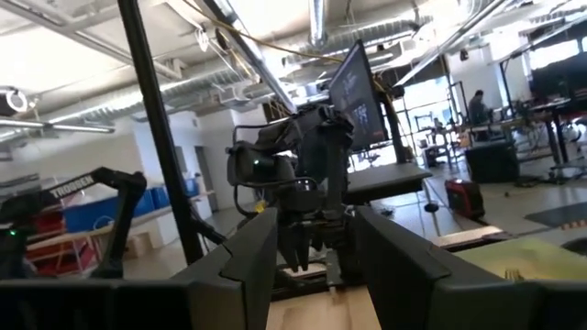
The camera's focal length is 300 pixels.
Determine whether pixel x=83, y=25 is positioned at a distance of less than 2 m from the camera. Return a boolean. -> False
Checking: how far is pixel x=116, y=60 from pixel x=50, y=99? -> 1.34 m
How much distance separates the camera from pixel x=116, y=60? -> 3.73 m
